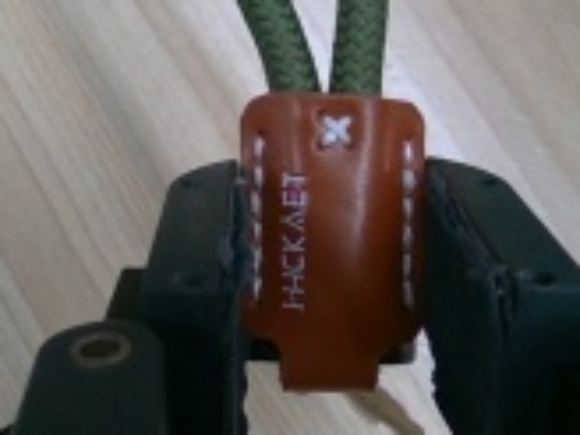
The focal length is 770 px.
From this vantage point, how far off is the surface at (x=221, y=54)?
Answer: ~207 millimetres
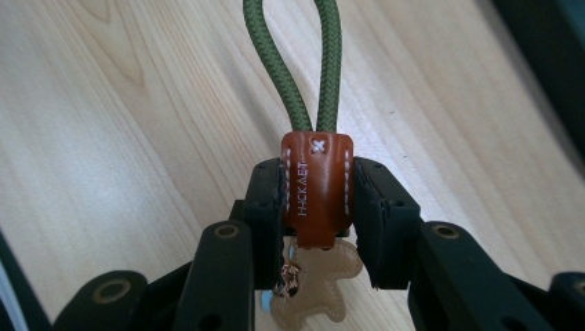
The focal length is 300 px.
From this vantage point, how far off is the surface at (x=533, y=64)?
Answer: ~155 millimetres
